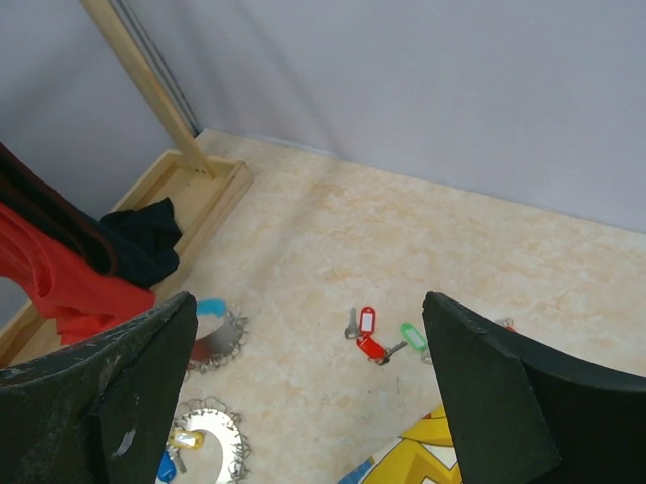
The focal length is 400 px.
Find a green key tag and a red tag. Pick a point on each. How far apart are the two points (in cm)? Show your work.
Green key tag: pixel (411, 335), depth ≈ 57.3 cm
Red tag: pixel (368, 315), depth ≈ 60.5 cm
Offset in the image plane ≈ 6.3 cm
Depth offset = 60.5 - 57.3 = 3.2 cm
Straight-line distance = √(offset in the image plane² + depth offset²) = √(6.3² + 3.2²) = 7.1 cm
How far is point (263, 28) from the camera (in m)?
0.684
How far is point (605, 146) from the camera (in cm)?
52.2
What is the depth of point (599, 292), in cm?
54.8
